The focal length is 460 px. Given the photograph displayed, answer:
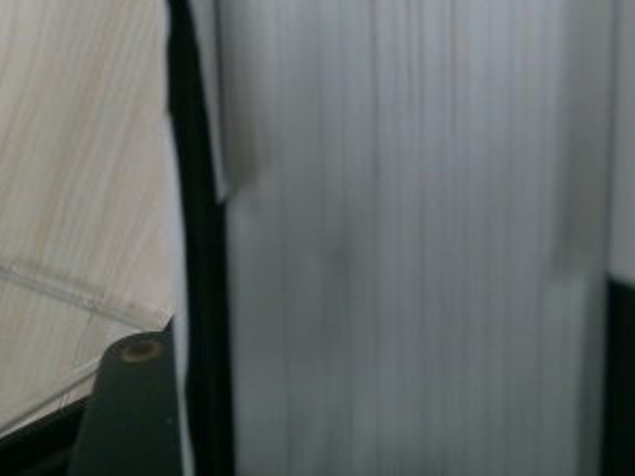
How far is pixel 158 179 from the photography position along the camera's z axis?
0.253m

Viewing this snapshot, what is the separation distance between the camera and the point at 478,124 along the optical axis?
55 millimetres

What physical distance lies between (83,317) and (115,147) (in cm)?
9.7

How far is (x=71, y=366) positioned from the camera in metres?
0.260

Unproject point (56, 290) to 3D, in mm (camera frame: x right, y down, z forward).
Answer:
(-148, 29, 259)

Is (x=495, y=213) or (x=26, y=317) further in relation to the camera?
(x=26, y=317)

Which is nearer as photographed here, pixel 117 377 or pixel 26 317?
pixel 117 377

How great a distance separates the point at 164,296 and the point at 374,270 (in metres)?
0.220

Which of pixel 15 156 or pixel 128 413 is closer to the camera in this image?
pixel 128 413

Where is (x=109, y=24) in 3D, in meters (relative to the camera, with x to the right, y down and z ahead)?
(-0.114, -0.117, 0.252)

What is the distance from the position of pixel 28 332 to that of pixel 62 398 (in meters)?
0.042

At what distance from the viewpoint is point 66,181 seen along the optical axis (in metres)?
0.256

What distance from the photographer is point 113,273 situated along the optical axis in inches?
10.10

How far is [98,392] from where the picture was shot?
68mm

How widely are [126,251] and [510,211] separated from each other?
23.8 cm

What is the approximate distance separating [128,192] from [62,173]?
0.131 ft

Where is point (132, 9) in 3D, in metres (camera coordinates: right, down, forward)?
(-0.101, -0.125, 0.251)

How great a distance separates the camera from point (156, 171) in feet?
0.829

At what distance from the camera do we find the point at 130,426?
6.1cm

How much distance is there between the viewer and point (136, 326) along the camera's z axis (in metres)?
0.257

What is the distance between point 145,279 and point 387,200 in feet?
0.743
